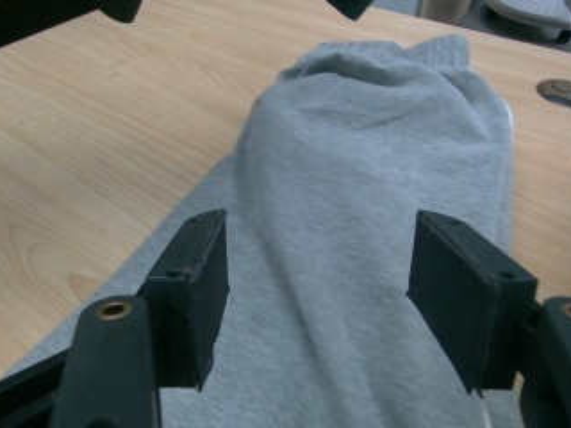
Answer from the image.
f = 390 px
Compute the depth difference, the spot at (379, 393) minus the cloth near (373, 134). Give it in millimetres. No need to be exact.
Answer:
-93 mm
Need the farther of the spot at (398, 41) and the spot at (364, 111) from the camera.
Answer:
the spot at (398, 41)
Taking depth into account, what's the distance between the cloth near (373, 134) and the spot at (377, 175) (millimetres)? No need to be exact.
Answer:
38 mm
